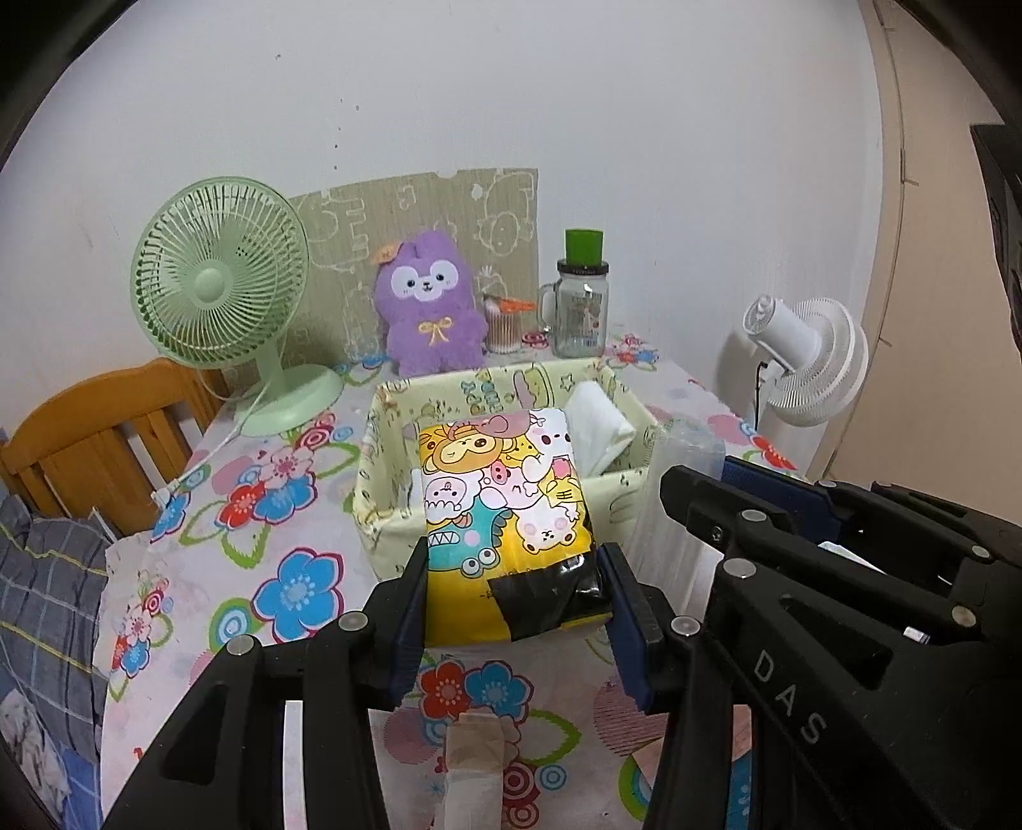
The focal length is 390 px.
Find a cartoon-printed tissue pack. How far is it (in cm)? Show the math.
Location: (512, 560)
Edge pixels: (428, 540), (586, 512)
Apparent size = sqrt((586 - 428)**2 + (540 - 512)**2) = 160 px
True size ~ 4.5 cm
Depth = focal length * true size / apparent size = 390 * 4.5 / 160 = 11.0 cm
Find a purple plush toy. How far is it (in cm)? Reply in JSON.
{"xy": [423, 289], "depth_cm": 46.8}
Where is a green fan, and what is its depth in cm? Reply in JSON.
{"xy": [221, 260], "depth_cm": 26.7}
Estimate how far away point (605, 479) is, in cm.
20.6
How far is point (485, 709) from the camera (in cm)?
19.2
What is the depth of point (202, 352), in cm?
31.3
